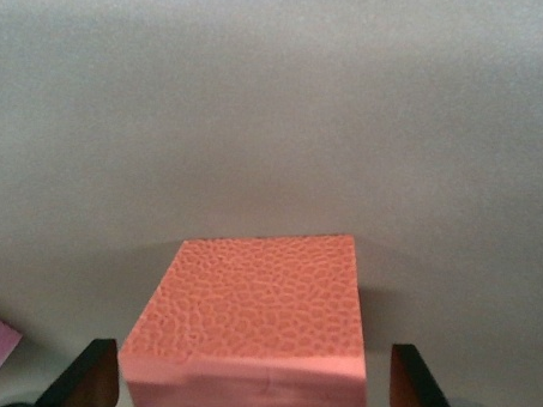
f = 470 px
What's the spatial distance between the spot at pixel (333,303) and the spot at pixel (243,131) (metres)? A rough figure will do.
0.06 metres
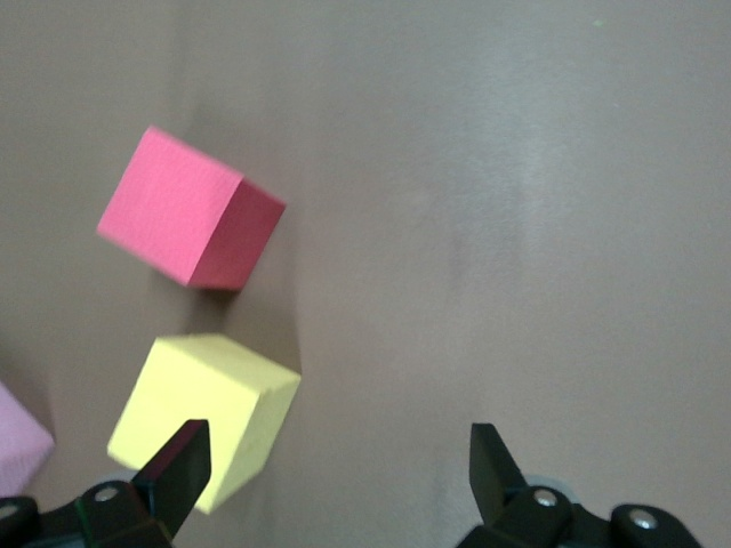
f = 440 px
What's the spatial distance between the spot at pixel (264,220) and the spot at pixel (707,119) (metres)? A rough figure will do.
0.25 metres
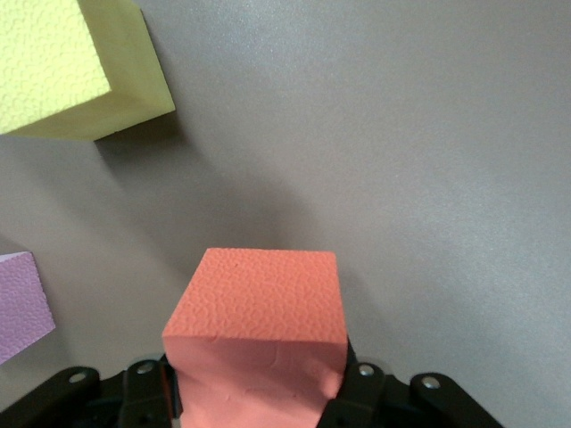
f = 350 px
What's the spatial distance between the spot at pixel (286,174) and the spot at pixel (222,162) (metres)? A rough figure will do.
0.04 metres
